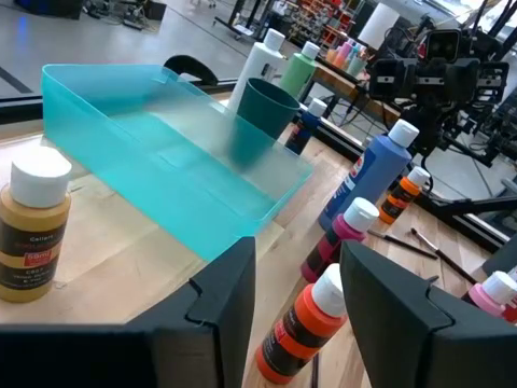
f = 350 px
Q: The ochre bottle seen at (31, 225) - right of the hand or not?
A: no
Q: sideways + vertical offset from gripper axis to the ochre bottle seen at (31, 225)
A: Left: 141 millimeters / down: 25 millimeters.
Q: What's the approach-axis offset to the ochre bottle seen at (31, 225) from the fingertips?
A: Roughly 79 millimeters.
